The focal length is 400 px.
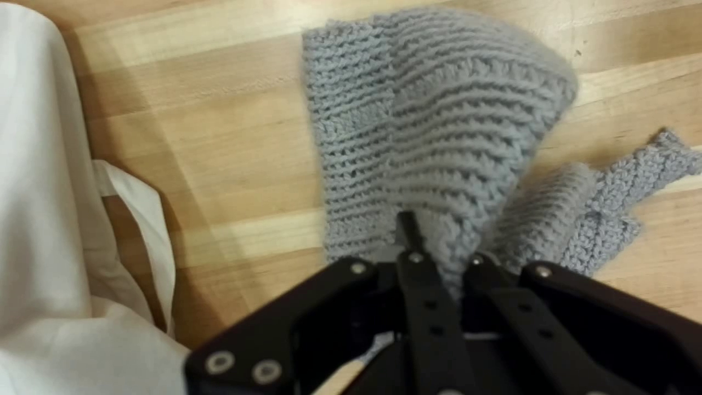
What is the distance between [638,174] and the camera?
229 mm

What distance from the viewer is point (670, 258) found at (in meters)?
0.266

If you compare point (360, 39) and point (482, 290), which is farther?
point (360, 39)

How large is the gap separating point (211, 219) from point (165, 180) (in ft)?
0.125

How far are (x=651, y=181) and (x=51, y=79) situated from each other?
13.54 inches

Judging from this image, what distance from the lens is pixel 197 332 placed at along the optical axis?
0.289 m

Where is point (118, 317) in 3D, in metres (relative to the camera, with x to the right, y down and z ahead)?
(-0.131, 0.067, 0.226)

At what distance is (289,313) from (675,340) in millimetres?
90

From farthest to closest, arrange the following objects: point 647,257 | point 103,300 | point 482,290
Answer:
point 647,257 > point 103,300 > point 482,290

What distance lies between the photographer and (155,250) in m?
0.261

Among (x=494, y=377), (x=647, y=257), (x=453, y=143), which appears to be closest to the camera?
(x=494, y=377)

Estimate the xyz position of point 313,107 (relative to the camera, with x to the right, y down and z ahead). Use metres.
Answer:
(-0.022, -0.053, 0.236)

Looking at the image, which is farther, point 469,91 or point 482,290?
point 469,91

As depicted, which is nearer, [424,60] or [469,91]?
[469,91]

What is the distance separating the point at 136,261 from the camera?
0.276 m

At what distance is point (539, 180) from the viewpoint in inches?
9.66

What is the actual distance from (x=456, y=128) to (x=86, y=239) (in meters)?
0.238

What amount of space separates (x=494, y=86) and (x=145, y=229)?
22.4 cm

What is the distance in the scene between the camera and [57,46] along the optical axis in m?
0.229

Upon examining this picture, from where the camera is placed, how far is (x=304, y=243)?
0.269m

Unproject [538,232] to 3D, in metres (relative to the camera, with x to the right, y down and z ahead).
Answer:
(0.087, 0.016, 0.188)

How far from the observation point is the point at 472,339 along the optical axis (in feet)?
0.311

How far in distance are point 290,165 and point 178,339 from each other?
6.07 inches
